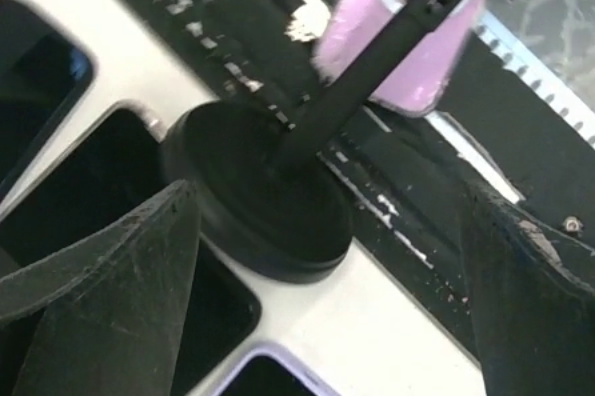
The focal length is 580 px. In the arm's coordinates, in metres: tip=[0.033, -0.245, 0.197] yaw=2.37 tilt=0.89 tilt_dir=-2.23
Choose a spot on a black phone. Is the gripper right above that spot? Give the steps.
Black phone: pixel (103, 179)
Going straight down, the gripper lands at: (372, 154)
Error right in the picture: about -0.158 m
Error up in the picture: about -0.014 m
Picture right, in the arm's axes = (cos(yaw), sin(yaw)) = (cos(2.37), sin(2.37)) = (-0.717, 0.697)
Picture up, in the arm's axes = (-sin(yaw), cos(yaw)) = (-0.697, -0.717)
Move = error right * picture right + error up * picture up = -0.158 * (-0.717, 0.697) + (-0.014) * (-0.697, -0.717) = (0.123, -0.100) m
Target = tip + move = (0.033, -0.245) + (0.123, -0.100) = (0.156, -0.345) m
Distance to move = sqrt(0.123^2 + (-0.100)^2) = 0.159 m
Lined up (within 0.02 m)? 0.159 >= 0.02, so no
